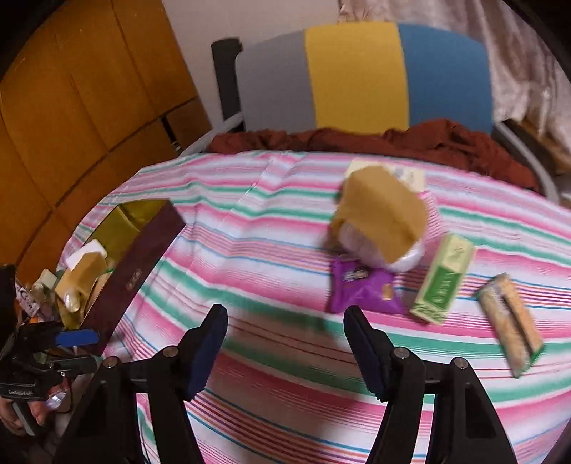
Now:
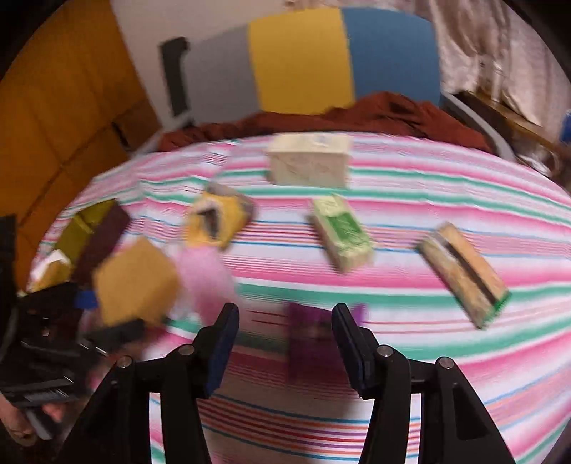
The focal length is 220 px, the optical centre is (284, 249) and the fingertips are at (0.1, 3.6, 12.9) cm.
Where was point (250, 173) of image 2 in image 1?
[318, 194]
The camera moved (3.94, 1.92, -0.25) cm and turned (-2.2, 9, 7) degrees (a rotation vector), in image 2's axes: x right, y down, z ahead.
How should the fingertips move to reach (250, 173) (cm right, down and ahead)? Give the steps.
Match in image 1: (318, 194)
Lens distortion: too large to triangulate
Depth ≈ 30.7 cm
Right of the camera ≈ -5.0 cm
Down from the camera ≈ -11.2 cm
Offset = (right, down, depth) − fingertips = (-5.0, -11.2, 30.7) − (0.1, 3.6, 12.9) = (-5.1, -14.8, 17.8) cm
Would the fingertips close on that exact spot? no
